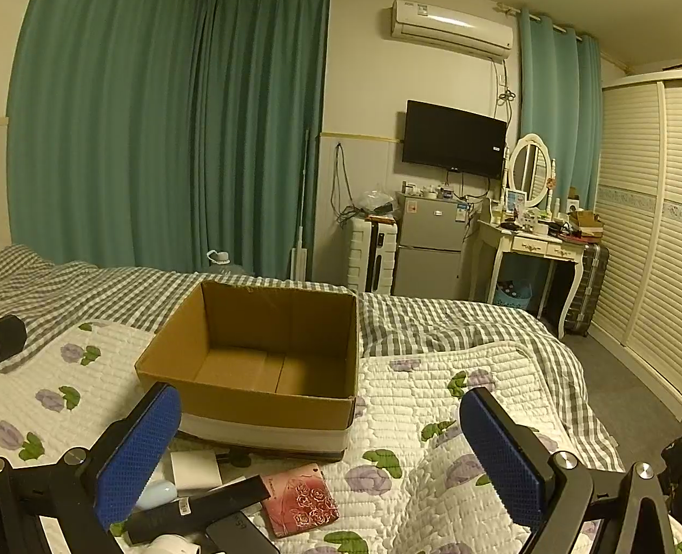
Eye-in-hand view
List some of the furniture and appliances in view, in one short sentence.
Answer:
There is a bed, a vanity table, a small fridge, a wall-mounted screen, an air conditioner and a wardrobe.
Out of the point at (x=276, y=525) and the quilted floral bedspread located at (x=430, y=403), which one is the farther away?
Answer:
The quilted floral bedspread located at (x=430, y=403).
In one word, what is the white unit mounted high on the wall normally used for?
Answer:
Cooling
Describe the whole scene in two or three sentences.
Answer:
This is a bedroom seen from over a bed, with an open box and a few small items lying on the quilt between two blue-padded gripper fingers. Behind the bed are teal curtains, a wall-mounted screen, a small fridge and a white vanity table. A wardrobe with slatted doors stands on the right.
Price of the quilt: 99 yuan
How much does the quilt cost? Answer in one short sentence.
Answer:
The quilt costs 99 yuan.
